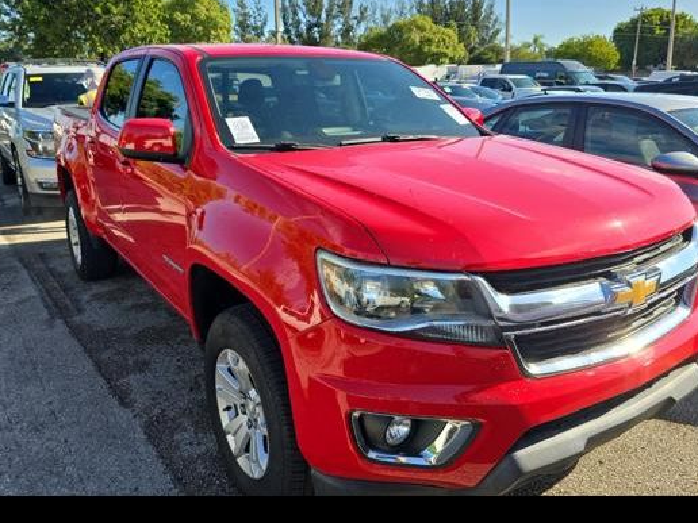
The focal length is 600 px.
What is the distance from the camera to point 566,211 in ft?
6.62

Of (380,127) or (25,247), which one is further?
(25,247)

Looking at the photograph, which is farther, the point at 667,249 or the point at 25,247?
the point at 25,247

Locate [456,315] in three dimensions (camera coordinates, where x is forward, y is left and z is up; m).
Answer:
(1.81, -0.32, -0.16)

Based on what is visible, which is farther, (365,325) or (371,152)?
(371,152)

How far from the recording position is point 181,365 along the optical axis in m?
3.75

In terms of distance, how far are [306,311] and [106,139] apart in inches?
107

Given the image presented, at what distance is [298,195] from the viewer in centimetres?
206

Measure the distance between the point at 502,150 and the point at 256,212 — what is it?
1320mm

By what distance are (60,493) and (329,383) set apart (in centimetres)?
151

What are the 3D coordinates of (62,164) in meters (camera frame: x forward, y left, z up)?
(5.23, 2.52, 0.86)

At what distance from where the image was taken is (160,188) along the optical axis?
3.06 meters

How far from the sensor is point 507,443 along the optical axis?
72.9 inches

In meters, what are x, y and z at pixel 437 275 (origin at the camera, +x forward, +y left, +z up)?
(1.79, -0.26, -0.04)

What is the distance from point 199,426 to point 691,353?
228 cm

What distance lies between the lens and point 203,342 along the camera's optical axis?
2.97m

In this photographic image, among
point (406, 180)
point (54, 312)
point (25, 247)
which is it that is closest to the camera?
point (406, 180)

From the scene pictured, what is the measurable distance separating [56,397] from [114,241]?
1201 millimetres

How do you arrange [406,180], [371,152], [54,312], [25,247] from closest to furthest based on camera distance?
[406,180] < [371,152] < [54,312] < [25,247]

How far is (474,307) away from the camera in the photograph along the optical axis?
5.92 ft

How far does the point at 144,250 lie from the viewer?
3493 mm

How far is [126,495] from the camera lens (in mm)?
2606

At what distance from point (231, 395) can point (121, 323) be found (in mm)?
2246
